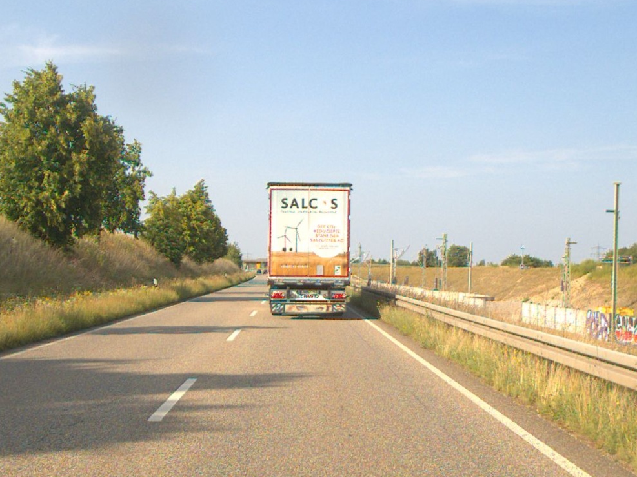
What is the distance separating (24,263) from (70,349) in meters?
19.6

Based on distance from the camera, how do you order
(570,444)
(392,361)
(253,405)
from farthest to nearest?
(392,361) → (253,405) → (570,444)

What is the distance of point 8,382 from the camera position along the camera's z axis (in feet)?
47.3

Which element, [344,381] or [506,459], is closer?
[506,459]

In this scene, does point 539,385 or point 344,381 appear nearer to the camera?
point 539,385

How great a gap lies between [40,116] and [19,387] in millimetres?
34718

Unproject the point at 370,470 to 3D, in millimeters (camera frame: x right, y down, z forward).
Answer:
(407, 1729, 8080)

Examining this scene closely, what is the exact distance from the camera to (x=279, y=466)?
27.2 ft

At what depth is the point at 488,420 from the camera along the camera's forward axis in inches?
428

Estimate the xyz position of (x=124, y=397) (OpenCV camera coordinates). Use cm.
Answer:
(-236, 184, 1263)

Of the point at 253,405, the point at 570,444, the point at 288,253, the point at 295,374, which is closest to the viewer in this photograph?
the point at 570,444

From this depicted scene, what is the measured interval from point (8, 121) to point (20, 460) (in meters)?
41.7

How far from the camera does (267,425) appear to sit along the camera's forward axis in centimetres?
1037

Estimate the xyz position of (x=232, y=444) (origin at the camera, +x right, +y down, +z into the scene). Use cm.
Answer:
(-76, 175, 927)

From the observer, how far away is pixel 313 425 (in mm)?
10497

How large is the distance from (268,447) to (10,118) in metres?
41.4

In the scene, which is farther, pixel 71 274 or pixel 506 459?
pixel 71 274

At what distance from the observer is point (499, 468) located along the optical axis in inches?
325

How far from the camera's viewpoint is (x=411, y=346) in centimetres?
2154

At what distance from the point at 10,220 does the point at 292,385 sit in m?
35.7

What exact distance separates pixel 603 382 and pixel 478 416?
1.35 metres

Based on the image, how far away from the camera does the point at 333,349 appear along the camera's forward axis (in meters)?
20.6

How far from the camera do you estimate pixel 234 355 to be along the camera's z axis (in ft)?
61.9
